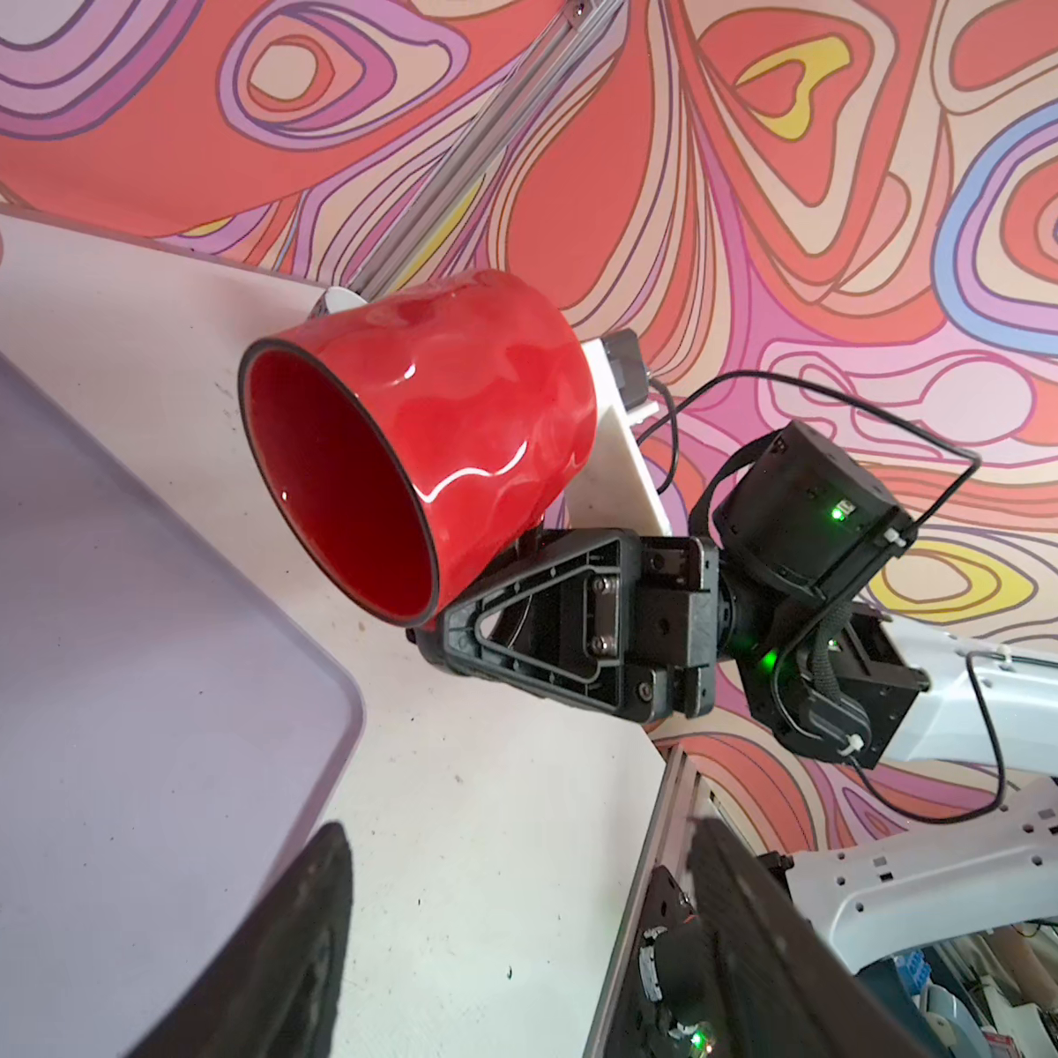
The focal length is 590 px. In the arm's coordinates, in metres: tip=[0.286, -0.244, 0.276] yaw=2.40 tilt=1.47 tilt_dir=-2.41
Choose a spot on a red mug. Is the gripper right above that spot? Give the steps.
Red mug: at (420, 402)
Where the gripper would land: below the picture
Error right in the picture ≈ -0.041 m
Error up in the picture ≈ 0.093 m
Picture right, in the arm's axes = (cos(yaw), sin(yaw)) = (cos(2.40), sin(2.40)) = (-0.737, 0.675)
Picture up, in the arm's axes = (-sin(yaw), cos(yaw)) = (-0.675, -0.737)
Move = error right × picture right + error up × picture up = -0.041 × (-0.737, 0.675) + 0.093 × (-0.675, -0.737) = (-0.033, -0.096) m
New position = tip + move = (0.286, -0.244) + (-0.033, -0.096) = (0.253, -0.340) m
Length of the move = √((-0.033)² + (-0.096)²) = 0.102 m
Lined up (within 0.02 m)? 0.102 ≥ 0.02, so no
